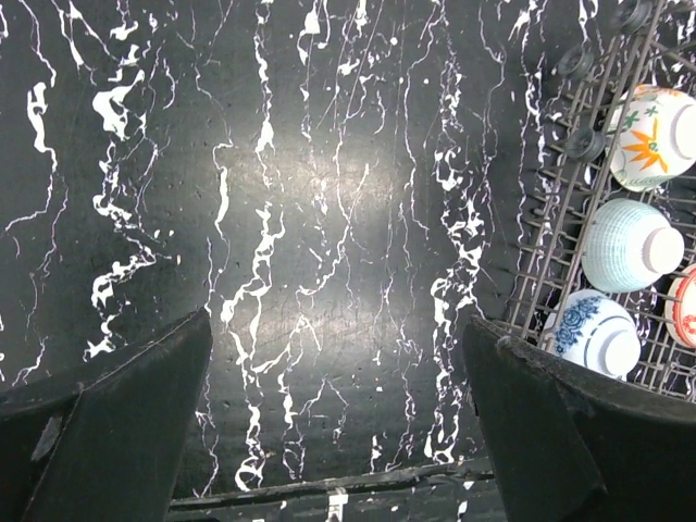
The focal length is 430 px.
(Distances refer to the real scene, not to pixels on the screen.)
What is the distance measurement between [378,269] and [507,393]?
1.061 feet

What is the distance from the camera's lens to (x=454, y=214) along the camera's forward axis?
44.6 cm

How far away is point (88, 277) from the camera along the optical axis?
355mm

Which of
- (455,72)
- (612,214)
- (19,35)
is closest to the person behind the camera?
(19,35)

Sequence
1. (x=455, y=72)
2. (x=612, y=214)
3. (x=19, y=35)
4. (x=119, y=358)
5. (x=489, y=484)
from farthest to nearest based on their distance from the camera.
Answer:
(x=489, y=484), (x=612, y=214), (x=455, y=72), (x=19, y=35), (x=119, y=358)

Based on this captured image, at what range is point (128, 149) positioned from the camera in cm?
35.1

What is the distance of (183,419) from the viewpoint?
0.123 metres

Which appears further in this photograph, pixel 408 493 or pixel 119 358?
pixel 408 493

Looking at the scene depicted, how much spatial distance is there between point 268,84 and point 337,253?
0.545 feet

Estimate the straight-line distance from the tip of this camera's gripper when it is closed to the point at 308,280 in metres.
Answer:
0.263

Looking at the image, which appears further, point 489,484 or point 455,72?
point 489,484

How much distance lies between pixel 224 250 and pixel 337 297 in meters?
0.117

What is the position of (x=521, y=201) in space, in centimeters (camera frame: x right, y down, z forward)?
(20.0, -6.9, 46.8)

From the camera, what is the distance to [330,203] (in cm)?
40.7

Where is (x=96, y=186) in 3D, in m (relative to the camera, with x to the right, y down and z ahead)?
(-0.201, -0.064, 0.348)

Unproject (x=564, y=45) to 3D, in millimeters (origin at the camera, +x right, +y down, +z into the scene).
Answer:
(244, -238, 457)

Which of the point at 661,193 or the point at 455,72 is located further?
the point at 661,193

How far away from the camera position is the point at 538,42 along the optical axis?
1.470 ft

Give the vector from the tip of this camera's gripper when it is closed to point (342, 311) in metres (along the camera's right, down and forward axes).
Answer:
(0.004, 0.028, 0.275)

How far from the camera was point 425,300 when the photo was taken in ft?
1.476

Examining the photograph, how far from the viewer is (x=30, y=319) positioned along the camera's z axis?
34.7 cm

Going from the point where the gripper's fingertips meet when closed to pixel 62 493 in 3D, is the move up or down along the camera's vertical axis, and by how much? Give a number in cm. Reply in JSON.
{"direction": "down", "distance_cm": 1.9}

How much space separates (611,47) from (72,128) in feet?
1.776

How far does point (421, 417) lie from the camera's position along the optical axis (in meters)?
0.468

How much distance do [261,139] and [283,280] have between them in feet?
0.424

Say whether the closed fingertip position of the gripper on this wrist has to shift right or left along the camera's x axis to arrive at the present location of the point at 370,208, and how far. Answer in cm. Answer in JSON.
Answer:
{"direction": "right", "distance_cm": 3.1}

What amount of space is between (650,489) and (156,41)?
408 millimetres
